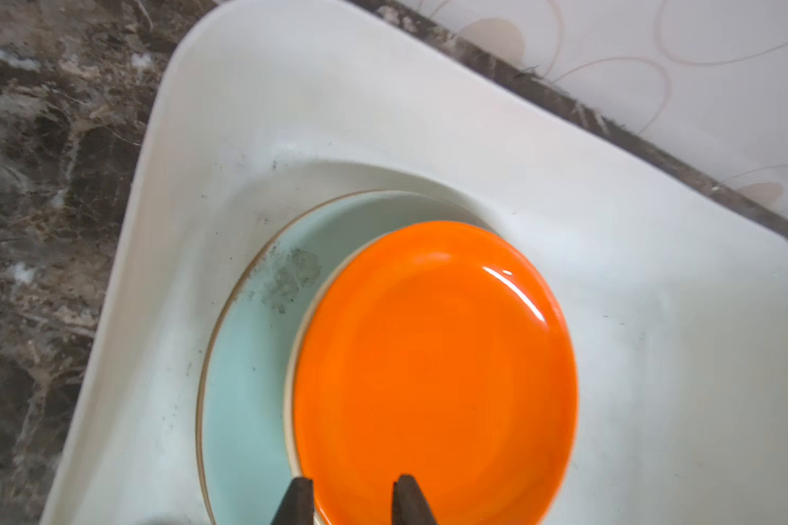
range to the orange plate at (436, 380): 6.5 in.
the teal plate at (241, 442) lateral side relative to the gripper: Left.
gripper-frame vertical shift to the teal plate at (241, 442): Down by 1.4 in.
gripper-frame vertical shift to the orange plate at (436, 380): Down by 0.8 in.
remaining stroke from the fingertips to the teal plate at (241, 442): 2.1 in.
